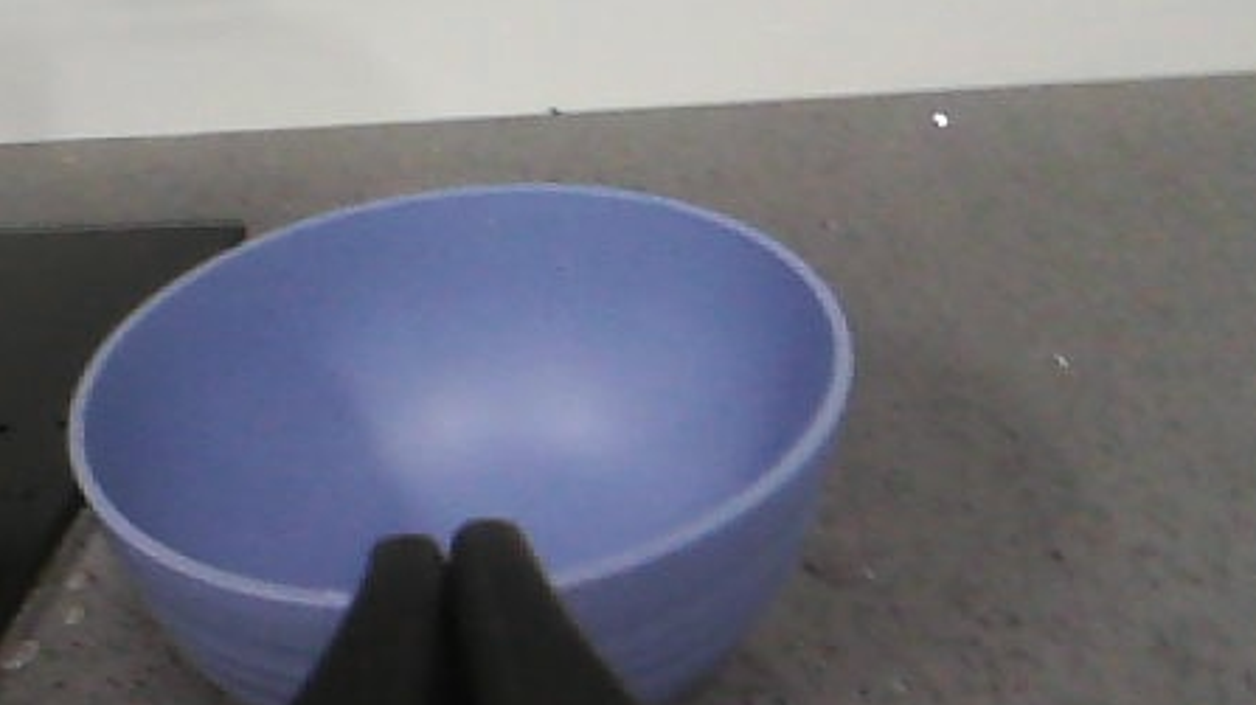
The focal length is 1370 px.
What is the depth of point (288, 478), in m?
0.321
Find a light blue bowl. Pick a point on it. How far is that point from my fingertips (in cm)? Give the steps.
Where the fingertips would meet: pixel (462, 630), depth ≈ 11.7 cm
Light blue bowl: pixel (602, 369), depth ≈ 33.2 cm
Forward = object depth - fingertip depth = 33.2 - 11.7 = 21.5 cm
Right of the fingertips ≈ 3.5 cm
Down from the fingertips ≈ -0.5 cm
Distance = sqrt(forward^2 + right^2 + down^2) = sqrt(21.5^2 + 3.5^2 + (-0.5)^2) = 21.8 cm
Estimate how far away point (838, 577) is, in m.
0.304
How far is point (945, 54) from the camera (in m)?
0.555
